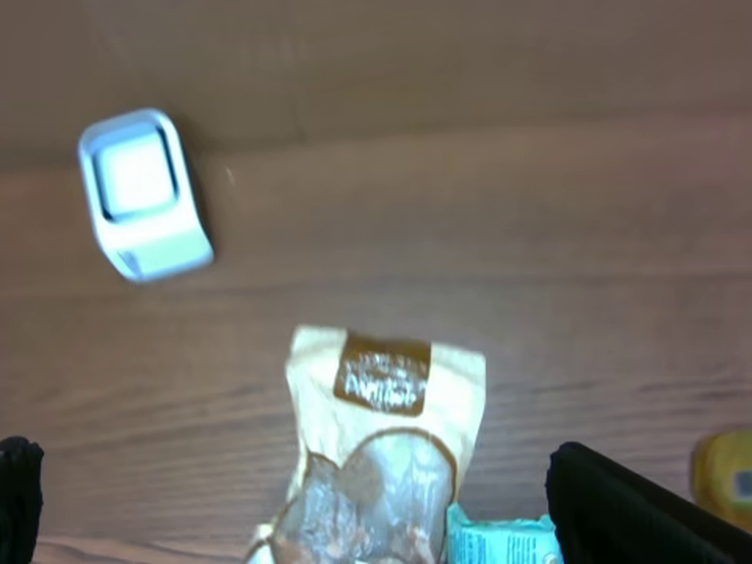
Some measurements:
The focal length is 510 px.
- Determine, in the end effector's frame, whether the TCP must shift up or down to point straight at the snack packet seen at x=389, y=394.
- For pointing at the snack packet seen at x=389, y=394, the required vertical shift in the tool frame is down.
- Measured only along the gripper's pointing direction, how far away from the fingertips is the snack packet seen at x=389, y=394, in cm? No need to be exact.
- The snack packet seen at x=389, y=394 is 25 cm ahead.
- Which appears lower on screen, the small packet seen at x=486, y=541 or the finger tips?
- The small packet seen at x=486, y=541 is lower in the photo.
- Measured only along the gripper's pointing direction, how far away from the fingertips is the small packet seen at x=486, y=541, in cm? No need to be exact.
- The small packet seen at x=486, y=541 is 15 cm ahead.
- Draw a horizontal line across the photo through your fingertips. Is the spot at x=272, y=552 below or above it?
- The spot at x=272, y=552 appears below the fingertips in the photo.
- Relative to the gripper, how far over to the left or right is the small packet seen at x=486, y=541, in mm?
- 115 mm right to line up with the small packet seen at x=486, y=541.
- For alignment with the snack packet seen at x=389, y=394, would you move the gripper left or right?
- Right, as far as I can tell.
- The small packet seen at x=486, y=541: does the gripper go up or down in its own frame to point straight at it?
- To aim directly at the small packet seen at x=486, y=541, the end effector must shift, in its own frame, down.
